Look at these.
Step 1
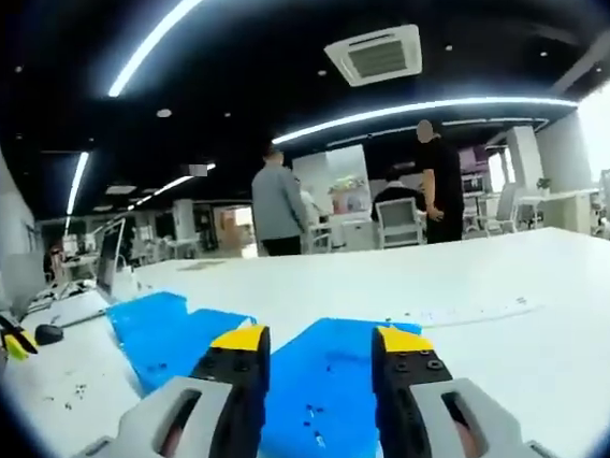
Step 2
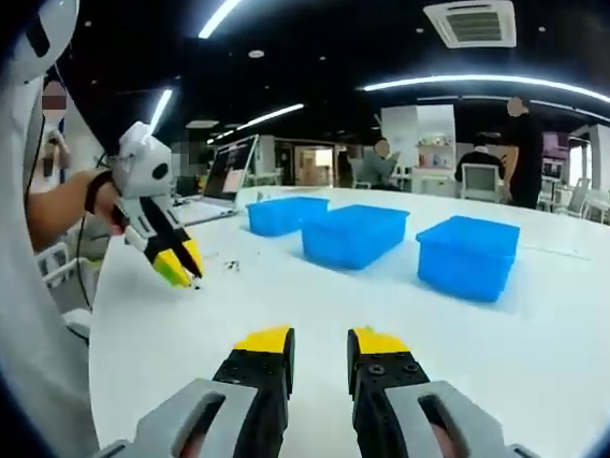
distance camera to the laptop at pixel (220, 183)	0.79 m
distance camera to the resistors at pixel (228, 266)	0.31 m
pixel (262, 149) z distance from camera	4.60 m
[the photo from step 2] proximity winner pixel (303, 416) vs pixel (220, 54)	pixel (303, 416)
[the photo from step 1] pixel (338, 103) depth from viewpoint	2.97 m
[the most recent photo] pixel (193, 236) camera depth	0.47 m
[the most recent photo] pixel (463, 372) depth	0.11 m
